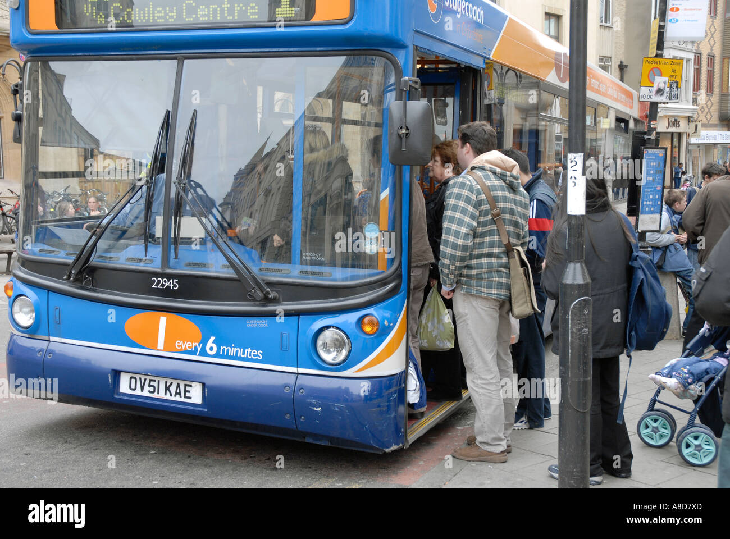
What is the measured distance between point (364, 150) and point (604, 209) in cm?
141

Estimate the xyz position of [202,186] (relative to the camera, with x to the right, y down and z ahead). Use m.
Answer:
(-0.92, -0.47, 4.53)

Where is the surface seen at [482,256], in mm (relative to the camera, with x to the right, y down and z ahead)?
(703, -76, 4766)

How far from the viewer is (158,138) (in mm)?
4594

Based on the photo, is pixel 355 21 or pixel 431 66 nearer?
pixel 355 21

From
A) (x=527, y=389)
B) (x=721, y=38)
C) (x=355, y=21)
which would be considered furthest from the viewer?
(x=721, y=38)

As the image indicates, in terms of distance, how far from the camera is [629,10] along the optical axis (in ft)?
129

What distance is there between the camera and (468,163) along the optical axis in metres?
5.10

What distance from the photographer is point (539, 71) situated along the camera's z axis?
7.43 metres

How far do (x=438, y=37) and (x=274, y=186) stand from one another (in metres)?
1.40

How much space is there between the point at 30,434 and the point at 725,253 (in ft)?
14.8

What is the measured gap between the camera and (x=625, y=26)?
3888cm

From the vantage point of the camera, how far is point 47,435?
537 centimetres

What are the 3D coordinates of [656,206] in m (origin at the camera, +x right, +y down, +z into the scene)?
(3.12, -0.68, 8.50)

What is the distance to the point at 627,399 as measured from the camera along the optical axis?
21.3ft

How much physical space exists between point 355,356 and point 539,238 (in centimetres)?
206

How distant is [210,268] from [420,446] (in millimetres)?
1897

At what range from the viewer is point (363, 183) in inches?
172

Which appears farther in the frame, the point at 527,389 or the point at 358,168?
the point at 527,389

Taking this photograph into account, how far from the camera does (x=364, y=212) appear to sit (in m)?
4.38

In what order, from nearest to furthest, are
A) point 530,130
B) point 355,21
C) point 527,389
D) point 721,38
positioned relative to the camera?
point 355,21 → point 527,389 → point 530,130 → point 721,38

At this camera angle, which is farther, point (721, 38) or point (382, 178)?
point (721, 38)

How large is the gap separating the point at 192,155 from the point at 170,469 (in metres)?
1.88
